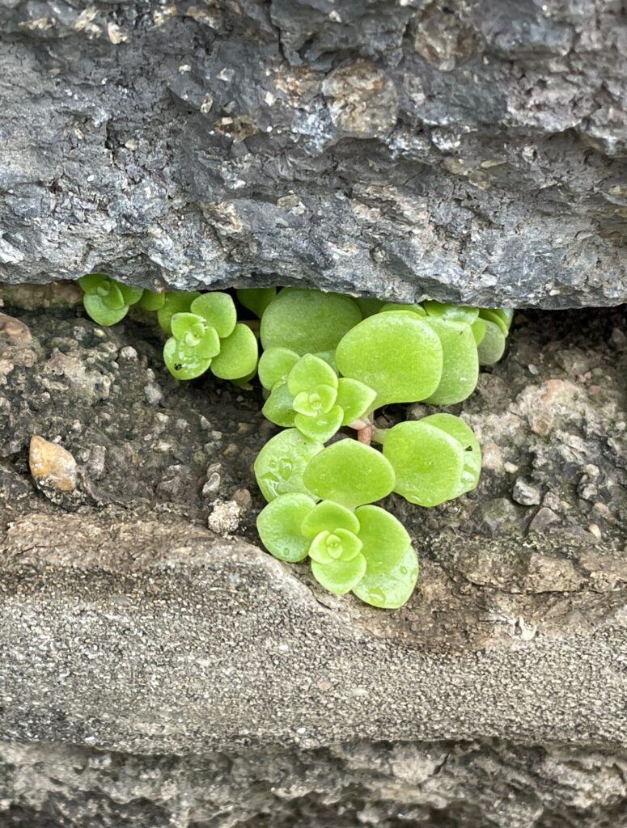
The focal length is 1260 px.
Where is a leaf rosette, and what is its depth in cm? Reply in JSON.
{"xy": [343, 547], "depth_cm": 21.8}
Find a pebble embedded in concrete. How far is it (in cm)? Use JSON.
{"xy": [52, 464], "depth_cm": 22.5}
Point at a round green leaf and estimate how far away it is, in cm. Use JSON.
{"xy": [392, 356], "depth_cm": 22.8}
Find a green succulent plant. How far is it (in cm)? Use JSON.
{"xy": [328, 399], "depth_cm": 22.7}
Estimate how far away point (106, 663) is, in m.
0.22
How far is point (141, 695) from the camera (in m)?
0.22
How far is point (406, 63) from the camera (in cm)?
19.2
